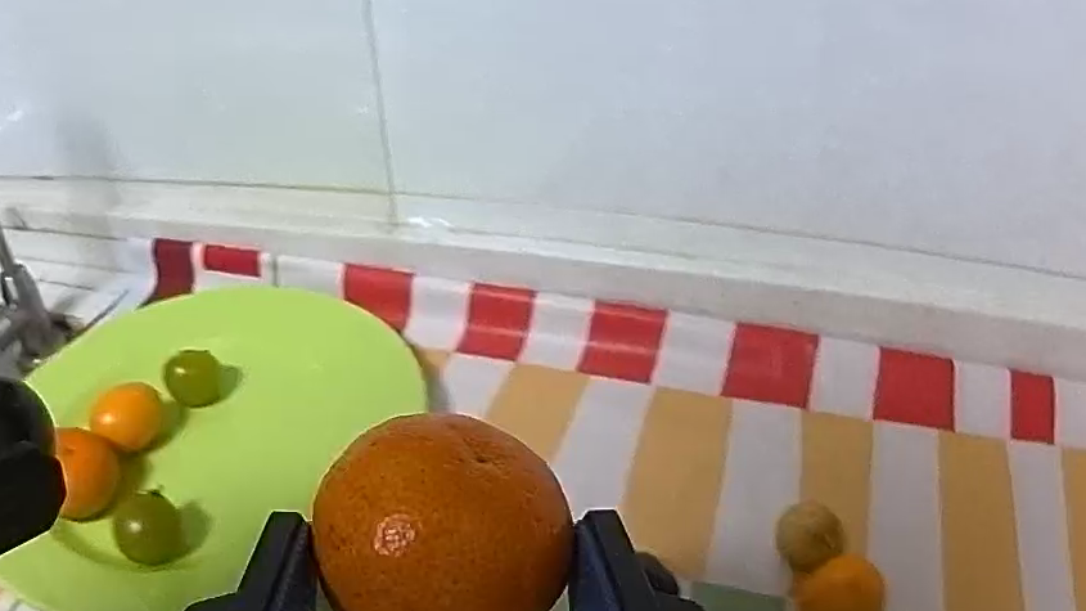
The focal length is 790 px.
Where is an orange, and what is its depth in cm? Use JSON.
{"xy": [445, 539], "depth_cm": 10.5}
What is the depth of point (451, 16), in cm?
34.7
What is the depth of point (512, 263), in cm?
39.5
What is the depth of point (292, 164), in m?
0.43
